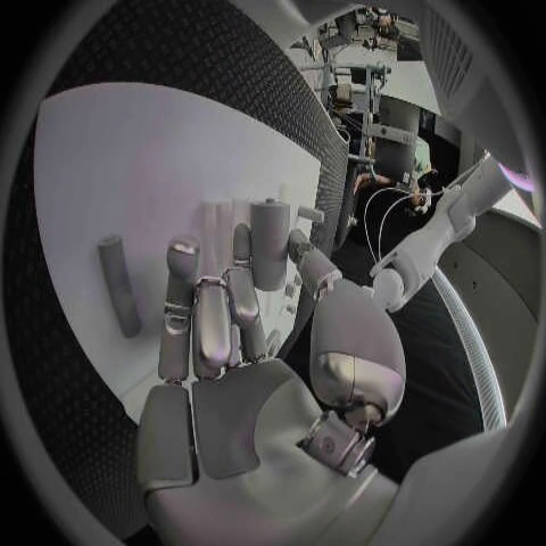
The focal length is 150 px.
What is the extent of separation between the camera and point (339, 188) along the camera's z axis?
20.39 inches

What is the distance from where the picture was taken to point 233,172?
12.3 cm

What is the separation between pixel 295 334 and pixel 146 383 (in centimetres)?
47.8

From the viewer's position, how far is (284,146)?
0.171 meters

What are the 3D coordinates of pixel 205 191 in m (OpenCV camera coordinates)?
(-0.049, -0.050, 0.107)

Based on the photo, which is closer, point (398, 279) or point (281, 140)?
point (281, 140)

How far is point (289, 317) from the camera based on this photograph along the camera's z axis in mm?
385

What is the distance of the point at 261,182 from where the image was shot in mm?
156

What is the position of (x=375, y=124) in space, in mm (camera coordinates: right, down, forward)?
(803, -883, 769)

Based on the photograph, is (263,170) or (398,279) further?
(398,279)

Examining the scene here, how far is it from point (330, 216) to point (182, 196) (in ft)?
1.634

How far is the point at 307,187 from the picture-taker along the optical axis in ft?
0.857

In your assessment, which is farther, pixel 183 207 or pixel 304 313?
pixel 304 313

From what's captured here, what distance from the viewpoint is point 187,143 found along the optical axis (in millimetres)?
82

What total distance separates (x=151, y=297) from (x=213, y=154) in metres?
0.099

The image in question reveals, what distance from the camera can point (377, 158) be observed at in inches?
34.31

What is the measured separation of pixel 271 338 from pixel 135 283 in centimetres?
25.7
